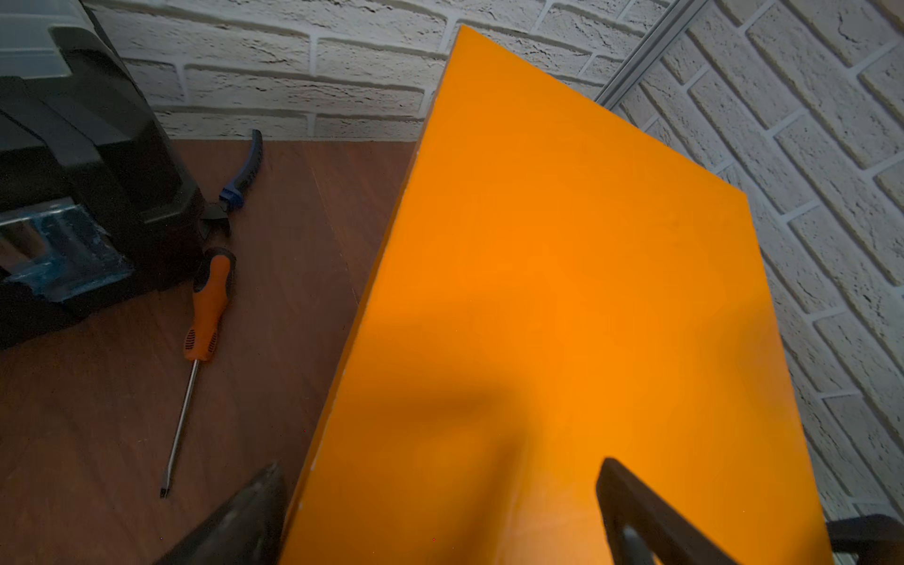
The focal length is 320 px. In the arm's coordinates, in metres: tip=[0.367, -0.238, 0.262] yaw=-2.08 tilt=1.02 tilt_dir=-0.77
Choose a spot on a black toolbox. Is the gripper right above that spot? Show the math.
Black toolbox: pixel (73, 170)
Spot straight below the gripper: (428, 467)
Offset right in the image ≈ -0.173 m
Offset up in the image ≈ 0.126 m
Image right, in the arm's axes = (cos(yaw), sin(yaw)) = (cos(-2.08), sin(-2.08)) = (-0.487, -0.873)
Image up, in the arm's axes = (-sin(yaw), cos(yaw)) = (0.873, -0.487)
Move = offset right × image right + offset up × image up = -0.173 × (-0.487, -0.873) + 0.126 × (0.873, -0.487) = (0.194, 0.090) m
Target = tip + move = (0.367, -0.238) + (0.194, 0.090) = (0.561, -0.148) m
Length of the move = √(0.194² + 0.090²) = 0.214 m
Lined up (within 0.02 m)? 0.214 ≥ 0.02, so no
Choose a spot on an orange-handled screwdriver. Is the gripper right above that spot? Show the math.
Orange-handled screwdriver: pixel (205, 313)
Spot straight below the gripper: (428, 467)
Offset right in the image ≈ -0.140 m
Offset up in the image ≈ 0.115 m
Image right, in the arm's axes = (cos(yaw), sin(yaw)) = (cos(-2.08), sin(-2.08)) = (-0.487, -0.873)
Image up, in the arm's axes = (-sin(yaw), cos(yaw)) = (0.873, -0.487)
Move = offset right × image right + offset up × image up = -0.140 × (-0.487, -0.873) + 0.115 × (0.873, -0.487) = (0.169, 0.066) m
Target = tip + move = (0.367, -0.238) + (0.169, 0.066) = (0.536, -0.172) m
Length of the move = √(0.169² + 0.066²) = 0.181 m
Lined up (within 0.02 m)? 0.181 ≥ 0.02, so no
